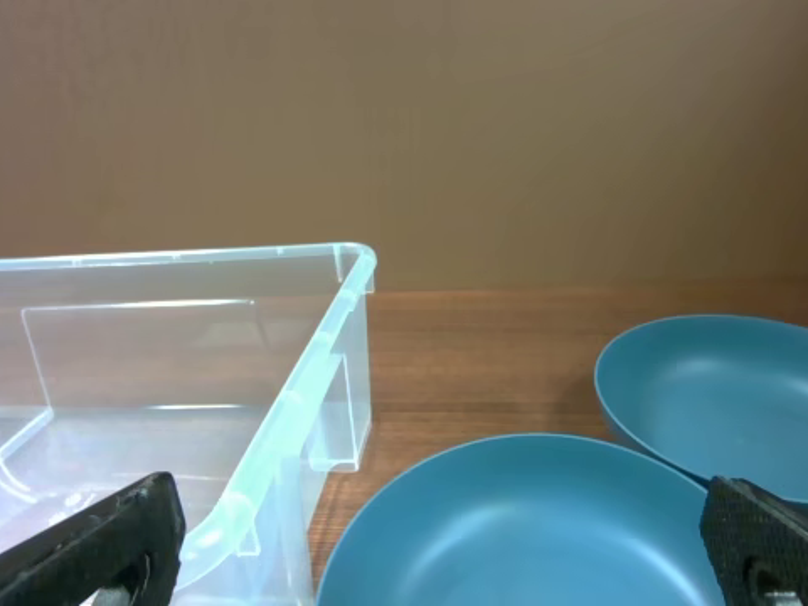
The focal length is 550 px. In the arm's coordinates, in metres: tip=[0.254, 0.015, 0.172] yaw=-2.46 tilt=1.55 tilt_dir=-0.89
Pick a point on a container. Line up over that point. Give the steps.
Container: at (122, 367)
Where the gripper would land: below the picture
Offset right in the picture ≈ -0.273 m
Offset up in the picture ≈ 0.291 m
Picture right, in the arm's axes = (cos(yaw), sin(yaw)) = (cos(-2.46), sin(-2.46)) = (-0.777, -0.630)
Picture up, in the arm's axes = (-sin(yaw), cos(yaw)) = (0.630, -0.777)
Move = offset right * picture right + offset up * picture up = -0.273 * (-0.777, -0.630) + 0.291 * (0.630, -0.777) = (0.395, -0.054) m
New position = tip + move = (0.254, 0.015) + (0.395, -0.054) = (0.649, -0.039) m
Distance to move = sqrt(0.395^2 + (-0.054)^2) = 0.399 m
Lined up before the move (within 0.02 m)? 0.399 >= 0.02, so no
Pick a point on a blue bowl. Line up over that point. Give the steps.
Blue bowl: at (748, 398)
Where the gripper would land: below the picture
Offset right in the picture ≈ 0.206 m
Offset up in the picture ≈ 0.265 m
Picture right, in the arm's axes = (cos(yaw), sin(yaw)) = (cos(-2.46), sin(-2.46)) = (-0.777, -0.630)
Picture up, in the arm's axes = (-sin(yaw), cos(yaw)) = (0.630, -0.777)
Move = offset right * picture right + offset up * picture up = 0.206 * (-0.777, -0.630) + 0.265 * (0.630, -0.777) = (0.007, -0.336) m
New position = tip + move = (0.254, 0.015) + (0.007, -0.336) = (0.261, -0.321) m
Distance to move = sqrt(0.007^2 + (-0.336)^2) = 0.336 m
Lined up before the move (within 0.02 m)? 0.336 >= 0.02, so no
